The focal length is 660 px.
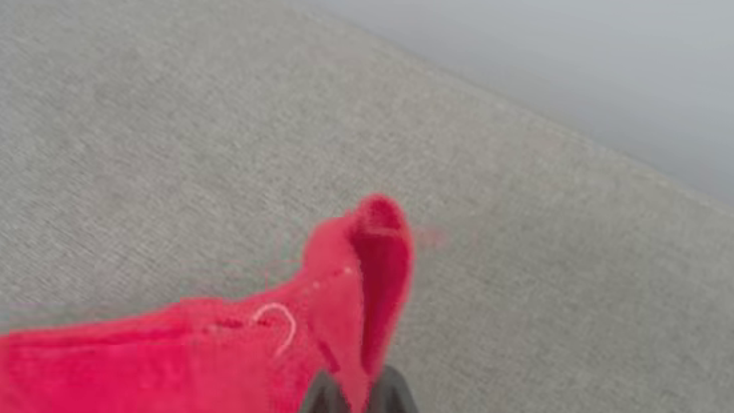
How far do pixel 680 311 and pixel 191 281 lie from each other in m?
0.201

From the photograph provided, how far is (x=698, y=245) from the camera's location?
0.936 feet

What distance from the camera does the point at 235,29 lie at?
0.334m

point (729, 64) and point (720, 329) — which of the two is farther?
point (729, 64)

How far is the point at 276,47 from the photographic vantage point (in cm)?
32.8

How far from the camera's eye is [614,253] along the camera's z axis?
283 mm

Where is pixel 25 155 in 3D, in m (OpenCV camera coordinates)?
(-0.156, -0.023, 0.302)

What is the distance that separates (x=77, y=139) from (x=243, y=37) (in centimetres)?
9.3

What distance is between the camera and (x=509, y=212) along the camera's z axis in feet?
0.955

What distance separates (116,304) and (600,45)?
0.311 meters

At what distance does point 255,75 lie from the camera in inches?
12.71

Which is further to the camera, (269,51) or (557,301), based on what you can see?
(269,51)

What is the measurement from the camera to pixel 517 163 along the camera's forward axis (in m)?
0.303

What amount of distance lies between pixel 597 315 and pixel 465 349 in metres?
0.057

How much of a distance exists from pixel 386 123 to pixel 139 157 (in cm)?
11.4

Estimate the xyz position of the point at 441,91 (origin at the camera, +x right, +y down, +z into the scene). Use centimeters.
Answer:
(3.4, -5.2, 31.0)

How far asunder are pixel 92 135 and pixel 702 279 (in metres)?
0.276

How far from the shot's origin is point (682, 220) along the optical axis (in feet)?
0.952

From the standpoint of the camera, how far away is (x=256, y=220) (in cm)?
28.5

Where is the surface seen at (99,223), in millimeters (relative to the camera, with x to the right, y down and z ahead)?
(-116, 7, 285)

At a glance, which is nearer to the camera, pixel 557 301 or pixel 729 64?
pixel 557 301
